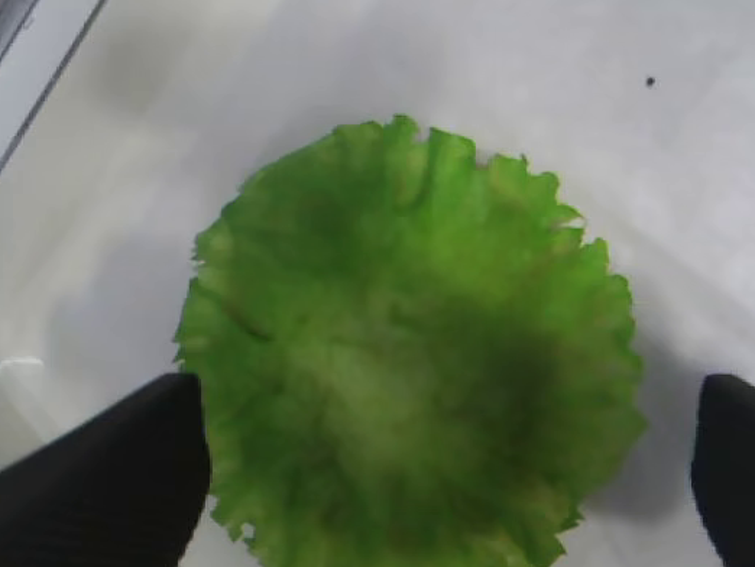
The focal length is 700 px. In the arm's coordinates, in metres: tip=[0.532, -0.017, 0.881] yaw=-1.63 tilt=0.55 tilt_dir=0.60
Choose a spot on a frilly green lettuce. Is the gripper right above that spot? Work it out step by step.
Frilly green lettuce: at (410, 375)
Where the gripper would land: (515, 422)
Error right in the image ≈ -0.025 m
Error up in the image ≈ 0.010 m
Image right, in the arm's axes = (cos(yaw), sin(yaw)) = (cos(-1.63), sin(-1.63)) = (-0.059, -0.998)
Image up, in the arm's axes = (-sin(yaw), cos(yaw)) = (0.998, -0.059)
Move = error right * image right + error up * image up = -0.025 * (-0.059, -0.998) + 0.010 * (0.998, -0.059) = (0.011, 0.024) m
Goal = tip + move = (0.532, -0.017) + (0.011, 0.024) = (0.543, 0.007) m
Distance to move = sqrt(0.011^2 + 0.024^2) = 0.026 m
Lined up (within 0.02 m)? 0.026 >= 0.02, so no
